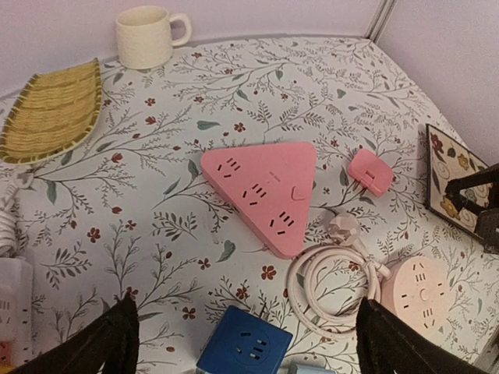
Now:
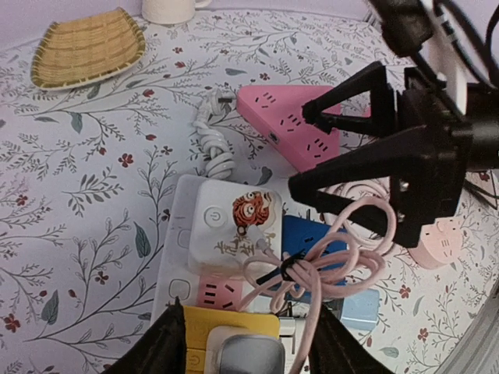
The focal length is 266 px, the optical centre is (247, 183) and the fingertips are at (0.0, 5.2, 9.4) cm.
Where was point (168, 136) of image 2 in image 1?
[132, 209]
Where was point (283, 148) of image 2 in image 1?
[247, 221]
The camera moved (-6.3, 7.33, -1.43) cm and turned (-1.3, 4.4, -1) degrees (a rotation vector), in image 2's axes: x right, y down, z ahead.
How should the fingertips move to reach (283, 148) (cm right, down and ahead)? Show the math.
Match in image 1: (247, 221)
Lens distortion: small
Corrected for the turn = (247, 221) rotated by (1.3, -4.4, 1) degrees = (226, 215)
Shift in y = 215 − 148 = 67 px
Pixels from centre = 215 − 183 = 32 px
Depth = (focal length × move down − pixels from centre × move ahead) / shift = (266 × 7.33 − 32 × (-1.43)) / 67 = (1949.78 − (-45.76)) / 67 = 1995.54 / 67 = 29.8 cm
Right of the camera = (x − centre x) × depth / focal length = (283 − 247) × 29.8 / 266 = 4.0 cm
Down from the camera = (y − centre y) × depth / focal length = (148 − 183) × 29.8 / 266 = -3.9 cm
From the fingertips = (right, down, depth) − fingertips = (4.0, -3.9, 29.8) − (0.0, 5.2, 9.4) = (4.0, -9.1, 20.4) cm
Would the fingertips close on that exact spot? no
